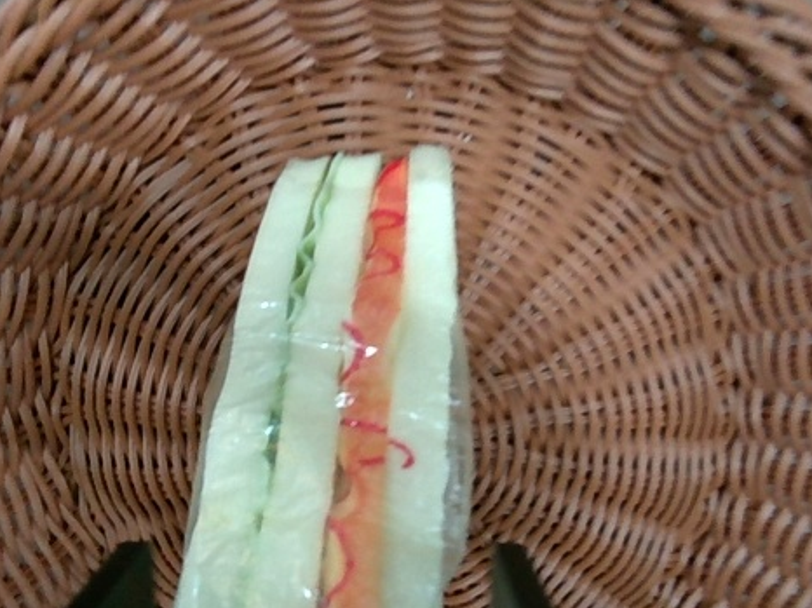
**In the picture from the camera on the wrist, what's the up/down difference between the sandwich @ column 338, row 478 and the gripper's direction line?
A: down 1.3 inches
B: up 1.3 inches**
B

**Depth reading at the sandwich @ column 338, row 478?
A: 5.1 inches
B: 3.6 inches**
A

